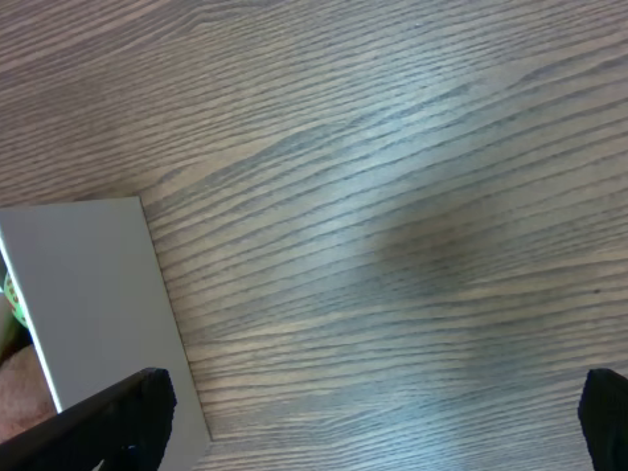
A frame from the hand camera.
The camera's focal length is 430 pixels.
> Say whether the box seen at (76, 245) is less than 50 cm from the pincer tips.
Yes
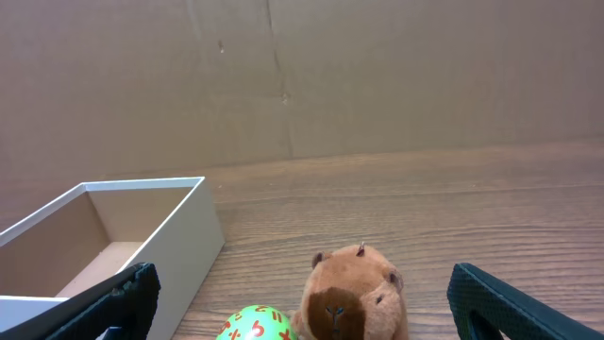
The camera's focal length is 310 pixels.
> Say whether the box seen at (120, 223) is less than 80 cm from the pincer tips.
Yes
